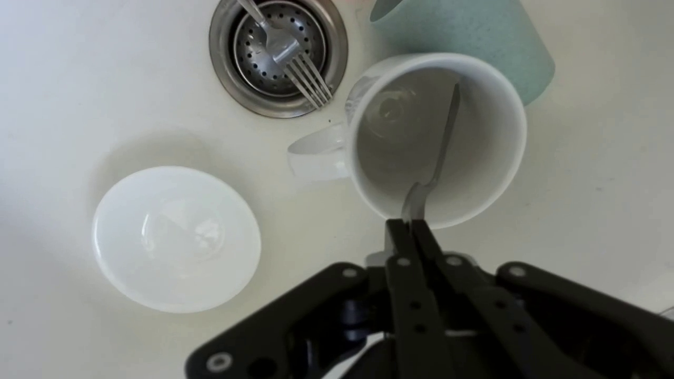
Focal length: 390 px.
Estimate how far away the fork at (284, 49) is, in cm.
33.8
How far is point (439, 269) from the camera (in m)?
0.123
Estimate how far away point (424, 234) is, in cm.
14.5
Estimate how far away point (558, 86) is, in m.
0.357
